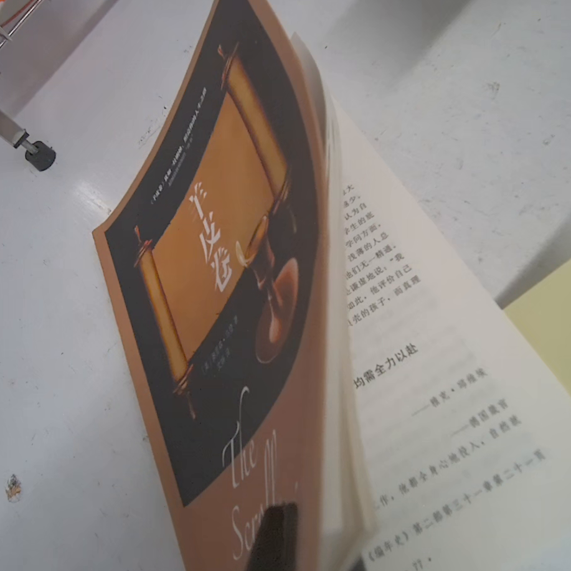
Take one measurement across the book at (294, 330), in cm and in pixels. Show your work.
Real span ≈ 15.2 cm
Endpoints: (149, 440), (433, 225)
Span in pixels = √((433 − 149)² + (440 − 225)²) = 356 px
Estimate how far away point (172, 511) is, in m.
0.172
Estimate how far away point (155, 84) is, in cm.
27.4
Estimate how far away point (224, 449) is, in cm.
16.9
